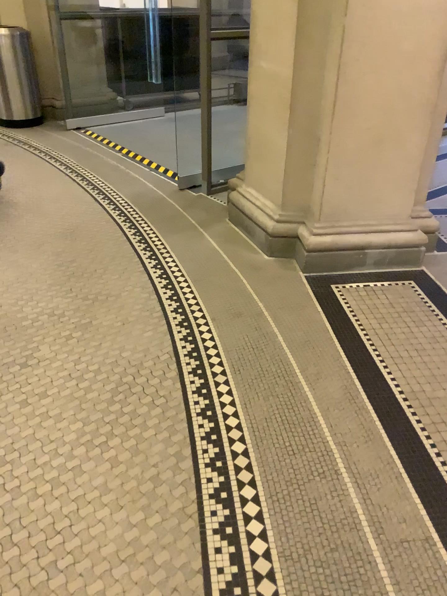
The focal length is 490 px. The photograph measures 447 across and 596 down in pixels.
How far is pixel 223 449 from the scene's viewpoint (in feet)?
5.83

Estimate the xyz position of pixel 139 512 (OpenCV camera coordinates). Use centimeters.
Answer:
(-26, 70, 156)

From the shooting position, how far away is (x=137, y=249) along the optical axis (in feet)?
10.3

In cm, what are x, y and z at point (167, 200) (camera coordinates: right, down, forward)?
(-43, -72, 387)

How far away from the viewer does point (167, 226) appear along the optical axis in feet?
11.3

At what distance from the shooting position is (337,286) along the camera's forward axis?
9.17 ft

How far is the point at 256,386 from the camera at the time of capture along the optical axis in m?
2.06

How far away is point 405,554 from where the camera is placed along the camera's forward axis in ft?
4.77

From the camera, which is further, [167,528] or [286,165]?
[286,165]

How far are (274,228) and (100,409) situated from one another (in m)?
1.64

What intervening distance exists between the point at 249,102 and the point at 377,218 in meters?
1.05

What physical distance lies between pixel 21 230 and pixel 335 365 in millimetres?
2322

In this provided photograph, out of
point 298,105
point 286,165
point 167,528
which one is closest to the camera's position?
point 167,528

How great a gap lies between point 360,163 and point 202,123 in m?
1.53

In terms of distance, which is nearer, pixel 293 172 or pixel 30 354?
pixel 30 354

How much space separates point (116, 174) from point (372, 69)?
2.56m

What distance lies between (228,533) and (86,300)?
1.51m

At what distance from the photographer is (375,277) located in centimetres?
290

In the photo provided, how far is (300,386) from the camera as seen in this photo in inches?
81.3

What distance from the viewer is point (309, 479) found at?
1669 millimetres

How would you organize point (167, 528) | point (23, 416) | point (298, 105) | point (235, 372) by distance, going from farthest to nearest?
point (298, 105), point (235, 372), point (23, 416), point (167, 528)

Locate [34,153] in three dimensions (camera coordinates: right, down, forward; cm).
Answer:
(-185, -136, 487)

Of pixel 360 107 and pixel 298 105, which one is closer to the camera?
pixel 360 107
